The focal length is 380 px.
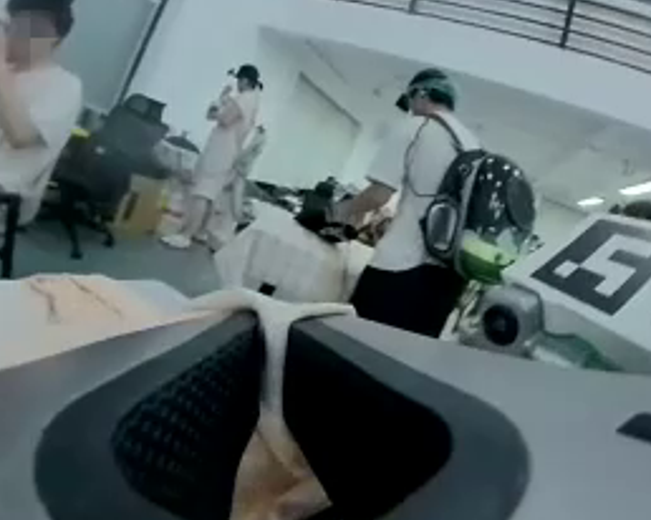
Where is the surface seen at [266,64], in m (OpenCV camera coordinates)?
(-0.661, -2.232, 3.962)

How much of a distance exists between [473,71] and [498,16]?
632 mm

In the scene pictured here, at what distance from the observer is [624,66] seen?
260.4 cm

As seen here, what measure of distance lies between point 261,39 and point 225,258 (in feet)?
10.556

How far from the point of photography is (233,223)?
10.870 ft

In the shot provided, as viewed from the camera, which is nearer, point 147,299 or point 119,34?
point 147,299

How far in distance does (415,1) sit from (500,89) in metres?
1.205

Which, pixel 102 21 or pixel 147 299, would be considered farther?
pixel 102 21

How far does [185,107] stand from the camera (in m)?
3.297

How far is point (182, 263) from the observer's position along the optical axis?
265.6 cm

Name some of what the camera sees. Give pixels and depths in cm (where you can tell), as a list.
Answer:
- seated person (1, 147): 91.9 cm
- backpack (495, 205)

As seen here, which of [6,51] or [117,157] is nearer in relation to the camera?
[6,51]

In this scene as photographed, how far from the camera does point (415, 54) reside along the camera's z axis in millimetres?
3157

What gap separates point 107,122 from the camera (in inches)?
83.16

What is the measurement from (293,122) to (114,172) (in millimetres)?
3368

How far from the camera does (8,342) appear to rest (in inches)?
15.05

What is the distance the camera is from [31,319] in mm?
435

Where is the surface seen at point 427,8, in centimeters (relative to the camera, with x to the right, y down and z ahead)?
(107.8, -233.6, 312.0)
